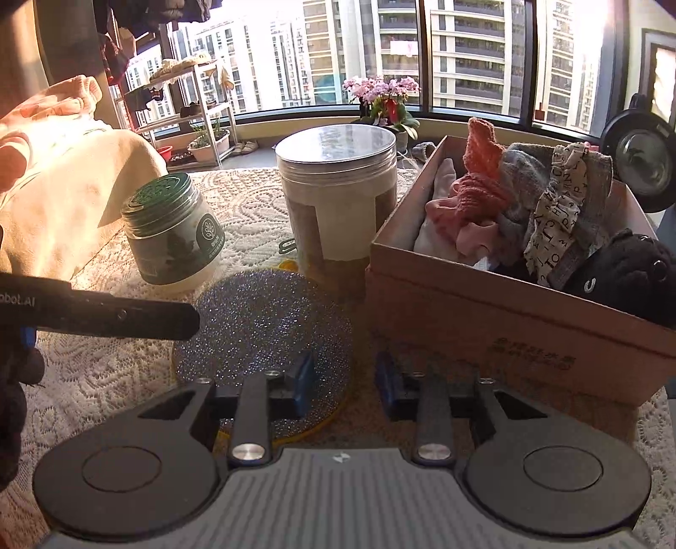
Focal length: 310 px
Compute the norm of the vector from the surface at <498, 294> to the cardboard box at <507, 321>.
1.6 cm.
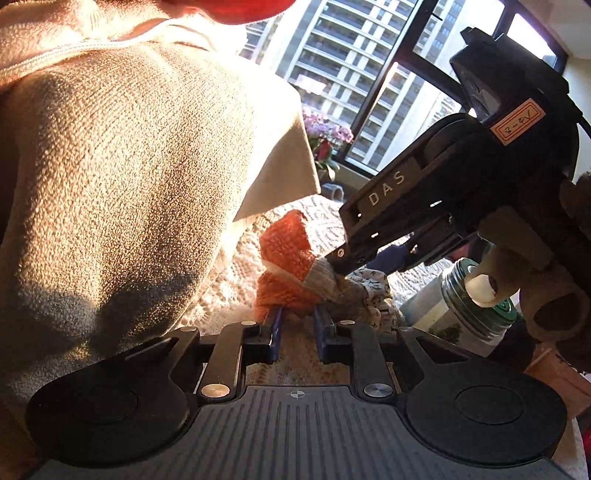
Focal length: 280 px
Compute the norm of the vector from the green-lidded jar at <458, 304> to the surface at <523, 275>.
5.6 cm.
